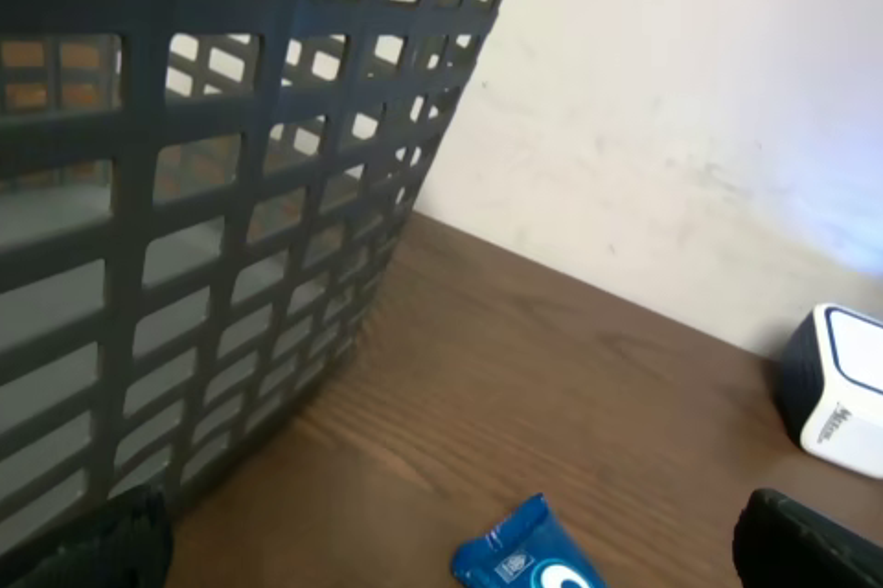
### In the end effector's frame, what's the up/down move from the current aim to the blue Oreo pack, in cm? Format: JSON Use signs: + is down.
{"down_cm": 15.4}

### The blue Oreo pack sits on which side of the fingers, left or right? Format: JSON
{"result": "right"}

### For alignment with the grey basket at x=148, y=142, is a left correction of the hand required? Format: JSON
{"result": true}

